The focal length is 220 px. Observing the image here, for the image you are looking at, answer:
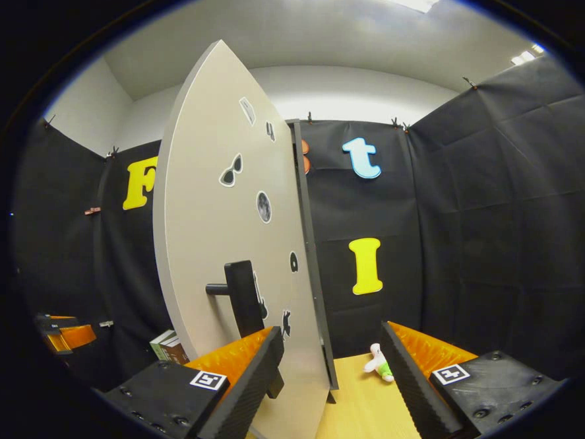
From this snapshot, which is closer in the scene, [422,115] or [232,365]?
[232,365]

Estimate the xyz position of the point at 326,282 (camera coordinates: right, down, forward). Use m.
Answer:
(0.151, 0.334, 0.933)

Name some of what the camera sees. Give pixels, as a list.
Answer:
- black handle (243,302)
- door (217,239)
- table (362,410)

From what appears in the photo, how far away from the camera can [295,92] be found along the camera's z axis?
112.8 centimetres

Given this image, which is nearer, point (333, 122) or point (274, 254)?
point (274, 254)

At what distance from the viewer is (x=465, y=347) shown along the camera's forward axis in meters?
0.589

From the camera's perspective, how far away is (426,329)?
0.915 metres

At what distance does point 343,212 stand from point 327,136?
472mm

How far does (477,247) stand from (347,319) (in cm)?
73.8

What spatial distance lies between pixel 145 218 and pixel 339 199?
941 millimetres

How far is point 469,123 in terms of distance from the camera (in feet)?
1.976

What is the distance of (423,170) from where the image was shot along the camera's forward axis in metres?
0.984

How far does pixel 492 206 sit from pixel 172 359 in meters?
1.309

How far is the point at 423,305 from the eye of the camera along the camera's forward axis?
0.969 meters

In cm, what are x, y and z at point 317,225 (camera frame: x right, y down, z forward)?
(11.5, 3.1, 96.8)

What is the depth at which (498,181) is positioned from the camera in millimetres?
516

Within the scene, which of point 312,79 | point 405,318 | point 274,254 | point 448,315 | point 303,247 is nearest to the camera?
point 274,254

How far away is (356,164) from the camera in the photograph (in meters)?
1.018
